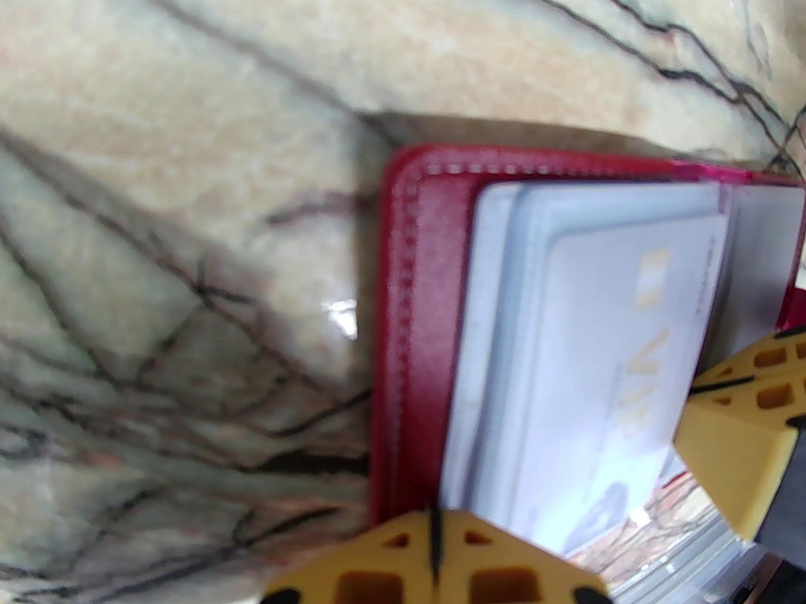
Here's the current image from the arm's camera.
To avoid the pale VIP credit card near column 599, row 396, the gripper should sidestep left.
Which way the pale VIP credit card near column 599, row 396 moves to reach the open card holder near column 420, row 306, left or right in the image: left.
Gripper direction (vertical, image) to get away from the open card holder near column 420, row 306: down.
